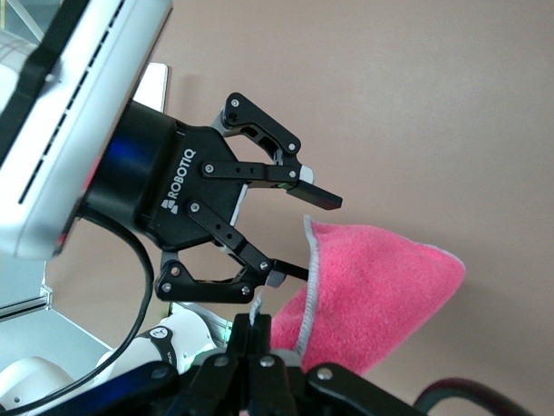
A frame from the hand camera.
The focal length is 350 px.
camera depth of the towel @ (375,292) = 19.7 cm
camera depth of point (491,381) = 56.8 cm
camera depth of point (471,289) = 57.4 cm
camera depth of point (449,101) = 57.3 cm
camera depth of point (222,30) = 78.5 cm
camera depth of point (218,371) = 11.2 cm
